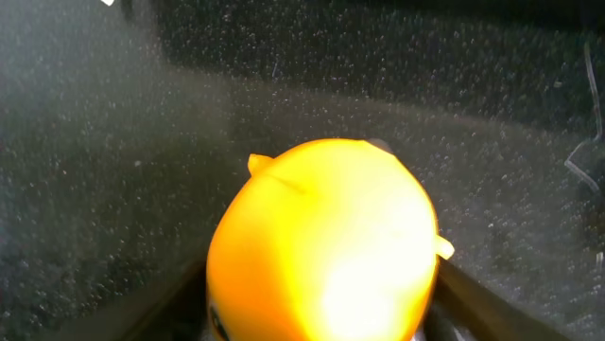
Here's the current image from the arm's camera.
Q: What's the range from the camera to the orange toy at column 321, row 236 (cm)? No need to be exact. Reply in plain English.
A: Seen from the camera, the orange toy at column 321, row 236 lies at a depth of 7 cm.
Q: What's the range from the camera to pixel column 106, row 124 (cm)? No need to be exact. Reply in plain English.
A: Seen from the camera, pixel column 106, row 124 lies at a depth of 24 cm.
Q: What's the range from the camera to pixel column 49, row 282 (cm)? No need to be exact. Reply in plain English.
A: Seen from the camera, pixel column 49, row 282 lies at a depth of 20 cm.
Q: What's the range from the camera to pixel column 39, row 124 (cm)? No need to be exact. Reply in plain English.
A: Seen from the camera, pixel column 39, row 124 lies at a depth of 24 cm.
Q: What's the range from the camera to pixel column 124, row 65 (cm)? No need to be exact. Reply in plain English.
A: Seen from the camera, pixel column 124, row 65 lies at a depth of 25 cm.
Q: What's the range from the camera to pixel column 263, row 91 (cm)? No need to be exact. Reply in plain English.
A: Seen from the camera, pixel column 263, row 91 lies at a depth of 24 cm.
